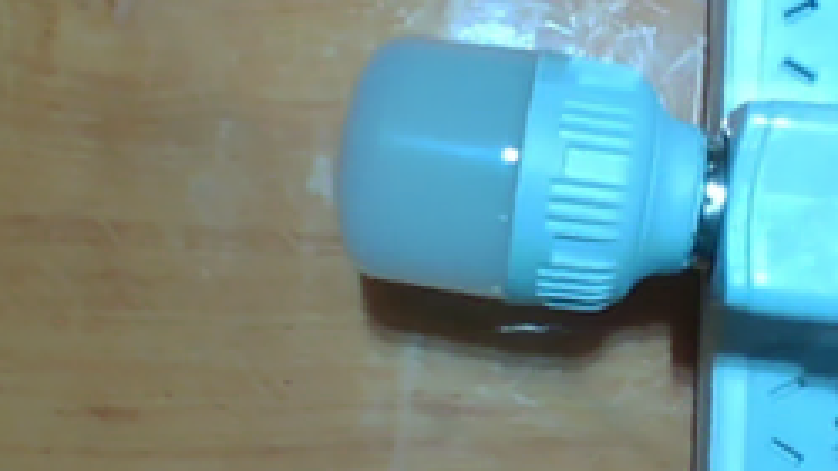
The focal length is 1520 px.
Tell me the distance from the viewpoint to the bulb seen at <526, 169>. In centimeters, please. 27.5 centimetres
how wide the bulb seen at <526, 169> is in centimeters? 4.7 centimetres
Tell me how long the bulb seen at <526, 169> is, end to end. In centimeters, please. 6.8 centimetres
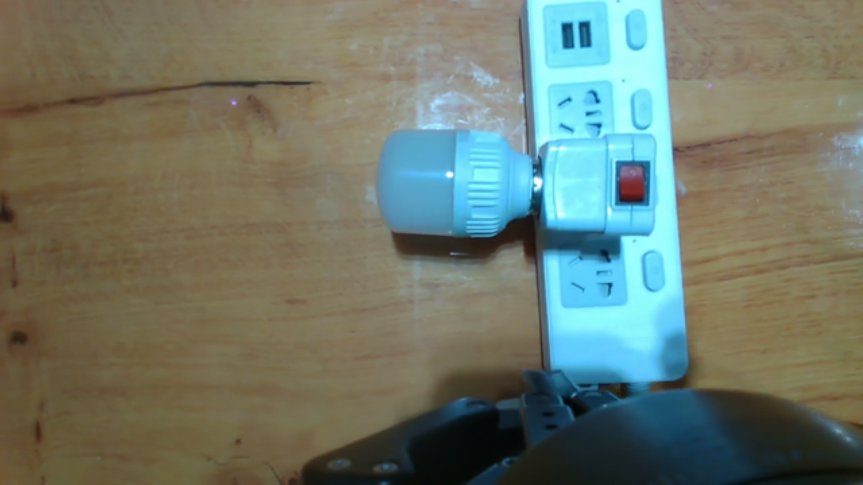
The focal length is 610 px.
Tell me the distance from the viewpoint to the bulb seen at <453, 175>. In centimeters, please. 26.0 centimetres
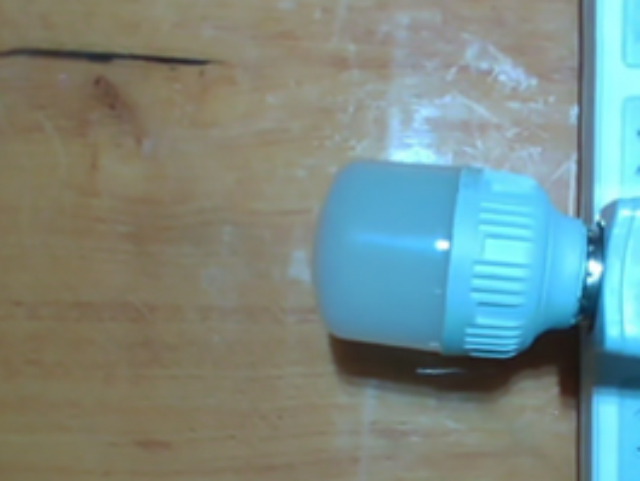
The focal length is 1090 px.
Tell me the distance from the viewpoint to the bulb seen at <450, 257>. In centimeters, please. 26.7 centimetres
